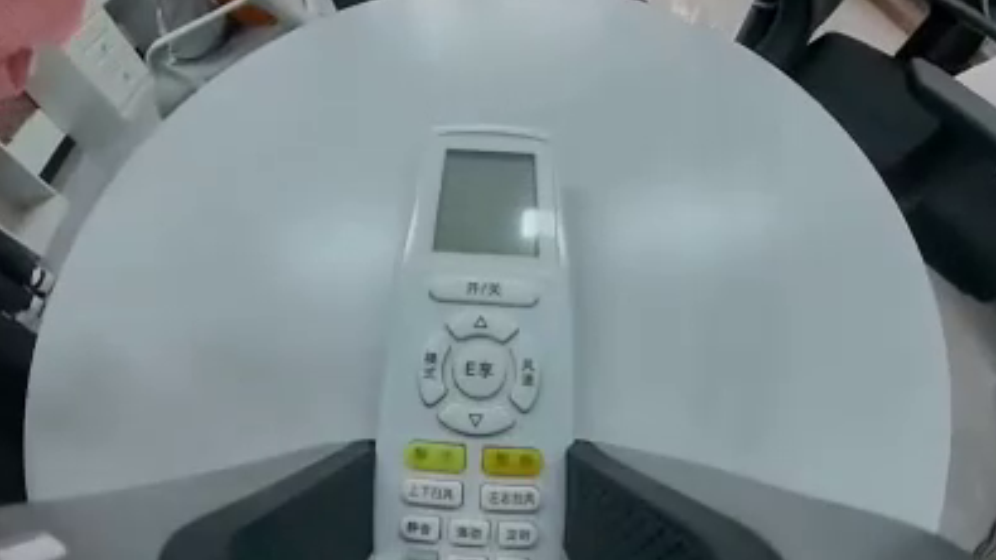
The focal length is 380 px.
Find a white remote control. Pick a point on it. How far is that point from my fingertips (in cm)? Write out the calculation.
Where the fingertips would meet: at (451, 439), depth ≈ 10.7 cm
White remote control: at (475, 404), depth ≈ 9.4 cm
Ahead = object depth - fingertip depth = 9.4 - 10.7 = -1.3 cm
Right of the fingertips ≈ 0.7 cm
Down from the fingertips ≈ -1.6 cm
Distance = √(ahead² + right² + down²) = √((-1.3)² + 0.7² + (-1.6)²) = 2.2 cm
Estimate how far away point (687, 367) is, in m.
0.119
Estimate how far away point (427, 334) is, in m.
0.100
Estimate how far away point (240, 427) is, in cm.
12.8
